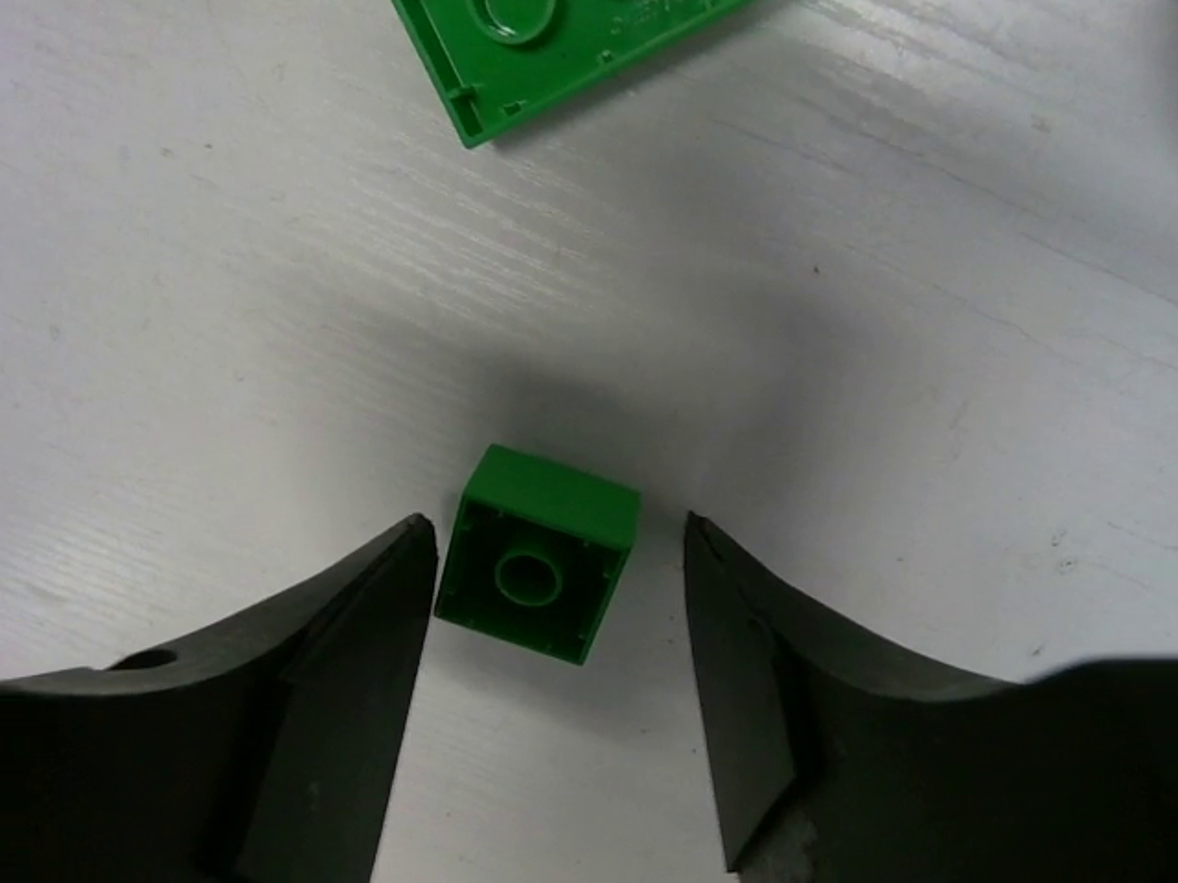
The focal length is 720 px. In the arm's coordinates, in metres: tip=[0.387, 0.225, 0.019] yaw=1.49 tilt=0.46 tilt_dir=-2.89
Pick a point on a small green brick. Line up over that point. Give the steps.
Small green brick: pixel (545, 532)
Going straight down, the gripper lands at: (559, 532)
Offset right in the image ≈ 0.000 m
Offset up in the image ≈ 0.007 m
Image right, in the arm's axes = (cos(yaw), sin(yaw)) = (cos(1.49), sin(1.49)) = (0.081, 0.997)
Image up, in the arm's axes = (-sin(yaw), cos(yaw)) = (-0.997, 0.081)
Move = offset right × image right + offset up × image up = 0.000 × (0.081, 0.997) + 0.007 × (-0.997, 0.081) = (-0.007, 0.001) m
Target = tip + move = (0.387, 0.225) + (-0.007, 0.001) = (0.380, 0.226) m
Distance to move = √((-0.007)² + 0.001²) = 0.007 m
Lined up already (within 0.02 m)? 0.007 < 0.02, so yes
